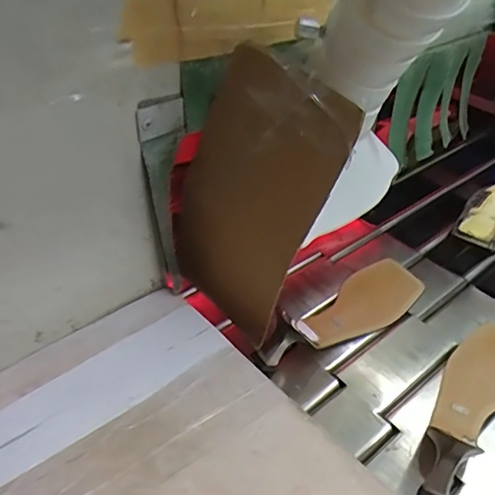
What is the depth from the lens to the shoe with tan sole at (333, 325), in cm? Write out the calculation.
Opposite edges: (256, 362), (418, 279)
Real size across the view ≈ 18.9 cm
Size in the image = √((418 − 256)² + (362 − 279)²) = 182 px
Focal length ≈ 530 px
Depth = focal length × real size ÷ size in the image = 530 × 18.9 ÷ 182 = 55.0 cm
